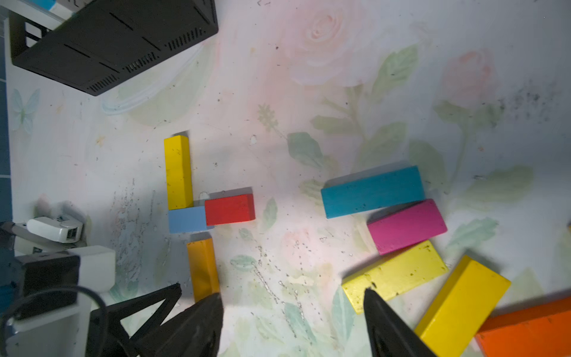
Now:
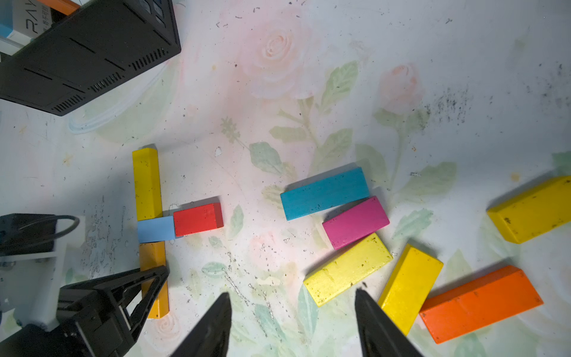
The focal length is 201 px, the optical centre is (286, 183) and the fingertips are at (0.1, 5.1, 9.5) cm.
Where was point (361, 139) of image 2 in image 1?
[417, 134]
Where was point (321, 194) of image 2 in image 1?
[367, 193]
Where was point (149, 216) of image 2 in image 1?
[180, 205]
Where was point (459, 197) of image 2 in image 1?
[533, 207]
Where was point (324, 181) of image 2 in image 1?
[371, 179]
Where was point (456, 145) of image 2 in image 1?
[534, 147]
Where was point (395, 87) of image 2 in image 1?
[462, 77]
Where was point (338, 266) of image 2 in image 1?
[382, 273]
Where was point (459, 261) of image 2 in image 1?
[527, 281]
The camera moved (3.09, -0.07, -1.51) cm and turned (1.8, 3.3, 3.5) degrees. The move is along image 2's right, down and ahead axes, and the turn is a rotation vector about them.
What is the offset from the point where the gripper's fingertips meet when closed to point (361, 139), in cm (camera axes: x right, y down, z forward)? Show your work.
Same point in image 1: (417, 134)
Lens distortion: small
Without the rotation = (417, 134) rotated by (-1.8, -3.3, -3.5) degrees = (397, 135)
Shift in x = 397 - 361 = 36 px
Pixels from centre = 397 - 286 = 111 px
Depth = (focal length * move right - pixels from centre * move ahead) / shift = (201 * 3.09 - 111 * (-1.51)) / 36 = (621.09 - (-167.61)) / 36 = 788.7 / 36 = 21.9 cm
Right of the camera ≈ 8.2 cm
Down from the camera ≈ -4.5 cm
From the fingertips = (right, down, depth) - fingertips = (8.2, -4.5, 21.9) - (0.1, 5.1, 9.5) = (8.1, -9.6, 12.4) cm
Would the fingertips close on that exact spot? no
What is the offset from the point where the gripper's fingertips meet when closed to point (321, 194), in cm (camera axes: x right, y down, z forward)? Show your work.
Same point in image 1: (367, 193)
Lens distortion: small
Without the rotation = (367, 193) rotated by (-1.8, -3.3, -3.5) degrees = (355, 195)
Shift in x = 355 - 321 = 34 px
Pixels from centre = 355 - 286 = 69 px
Depth = (focal length * move right - pixels from centre * move ahead) / shift = (201 * 3.09 - 69 * (-1.51)) / 34 = (621.09 - (-104.19)) / 34 = 725.28 / 34 = 21.3 cm
Right of the camera = (x - centre x) * depth / focal length = (321 - 286) * 21.3 / 201 = 3.7 cm
Down from the camera = (y - centre y) * depth / focal length = (194 - 183) * 21.3 / 201 = 1.2 cm
From the fingertips = (right, down, depth) - fingertips = (3.7, 1.2, 21.3) - (0.1, 5.1, 9.5) = (3.6, -3.9, 11.8) cm
Would the fingertips close on that exact spot? no
